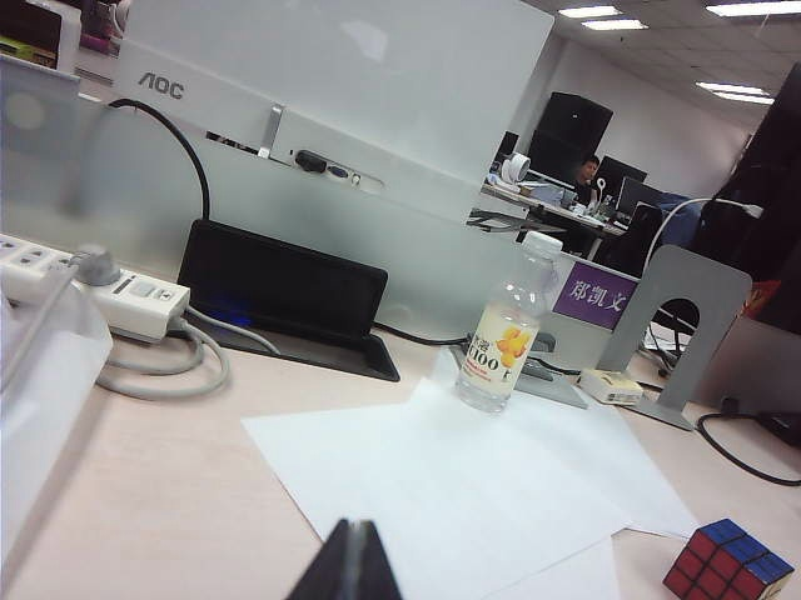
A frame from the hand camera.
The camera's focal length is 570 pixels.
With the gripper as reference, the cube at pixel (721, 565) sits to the right.
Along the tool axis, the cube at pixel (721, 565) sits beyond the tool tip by 8.5 inches.
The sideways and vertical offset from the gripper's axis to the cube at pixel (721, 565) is 9.4 inches to the right and 11.8 inches down.
